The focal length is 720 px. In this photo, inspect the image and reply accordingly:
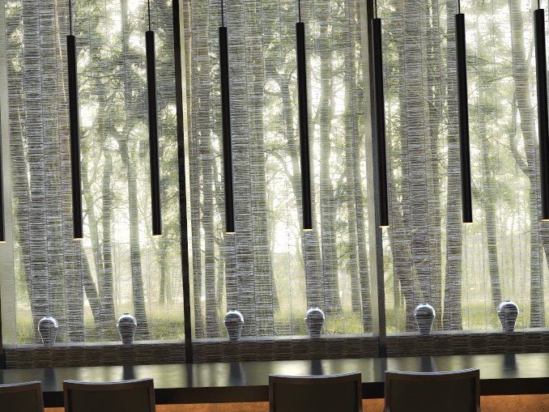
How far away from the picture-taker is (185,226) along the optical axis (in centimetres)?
555

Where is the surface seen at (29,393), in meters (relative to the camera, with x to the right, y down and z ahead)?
(-1.24, 0.95, 3.49)

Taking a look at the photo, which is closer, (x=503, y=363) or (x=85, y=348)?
(x=503, y=363)

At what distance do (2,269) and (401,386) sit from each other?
3.46 m

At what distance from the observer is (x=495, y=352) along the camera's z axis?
18.3 ft

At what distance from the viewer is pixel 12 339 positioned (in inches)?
217

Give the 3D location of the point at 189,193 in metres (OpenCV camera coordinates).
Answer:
(-0.70, -0.10, 5.83)

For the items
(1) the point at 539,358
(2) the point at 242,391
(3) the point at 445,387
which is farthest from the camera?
(1) the point at 539,358

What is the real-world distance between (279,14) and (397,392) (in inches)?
131

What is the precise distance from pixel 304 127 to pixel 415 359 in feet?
5.71

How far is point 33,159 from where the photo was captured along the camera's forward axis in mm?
18601

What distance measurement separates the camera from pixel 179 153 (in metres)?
5.60

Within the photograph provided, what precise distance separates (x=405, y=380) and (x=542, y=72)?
2142 millimetres

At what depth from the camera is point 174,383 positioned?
410cm

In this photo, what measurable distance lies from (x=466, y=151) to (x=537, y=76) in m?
0.62

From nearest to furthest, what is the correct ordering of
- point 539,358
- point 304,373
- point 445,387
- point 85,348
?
point 445,387 < point 304,373 < point 539,358 < point 85,348

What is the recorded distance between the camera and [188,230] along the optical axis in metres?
5.62

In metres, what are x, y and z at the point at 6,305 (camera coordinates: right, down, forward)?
(-2.16, 0.80, 5.59)

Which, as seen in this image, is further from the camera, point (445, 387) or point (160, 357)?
point (160, 357)

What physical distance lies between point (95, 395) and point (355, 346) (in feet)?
8.50

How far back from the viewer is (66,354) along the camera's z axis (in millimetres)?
5501

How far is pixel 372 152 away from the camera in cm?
563
